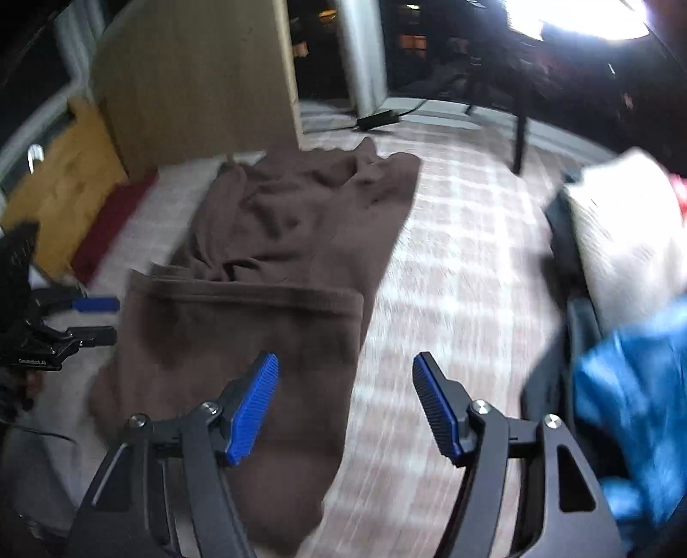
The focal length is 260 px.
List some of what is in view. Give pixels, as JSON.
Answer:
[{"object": "red cloth", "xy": [112, 223]}, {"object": "light wooden panel", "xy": [193, 77]}, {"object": "blue cloth", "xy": [636, 408]}, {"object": "white cloth", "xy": [627, 241]}, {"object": "dark basket", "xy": [580, 318]}, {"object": "yellow board", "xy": [65, 185]}]

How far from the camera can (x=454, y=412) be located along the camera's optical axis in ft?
0.232

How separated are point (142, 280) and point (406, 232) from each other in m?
0.244

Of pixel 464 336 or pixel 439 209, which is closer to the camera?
pixel 464 336

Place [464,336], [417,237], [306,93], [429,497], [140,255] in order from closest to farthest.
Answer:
[429,497], [464,336], [417,237], [140,255], [306,93]

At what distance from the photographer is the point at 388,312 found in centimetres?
20.5

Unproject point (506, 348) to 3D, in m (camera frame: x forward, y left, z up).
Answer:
(0.170, -0.125, -0.048)

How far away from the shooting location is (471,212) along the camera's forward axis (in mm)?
244

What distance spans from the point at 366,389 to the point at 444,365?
0.058 meters

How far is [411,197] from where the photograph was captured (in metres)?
0.256

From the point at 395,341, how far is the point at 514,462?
0.440 feet

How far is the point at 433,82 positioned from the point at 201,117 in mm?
448

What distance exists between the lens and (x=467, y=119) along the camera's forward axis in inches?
14.36

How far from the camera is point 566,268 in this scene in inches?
6.97

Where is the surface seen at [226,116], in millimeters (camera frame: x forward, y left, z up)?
(372, 212, 307)

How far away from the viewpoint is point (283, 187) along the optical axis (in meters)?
0.280

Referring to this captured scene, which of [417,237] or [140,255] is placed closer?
[417,237]

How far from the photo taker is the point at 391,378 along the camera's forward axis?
7.00 inches
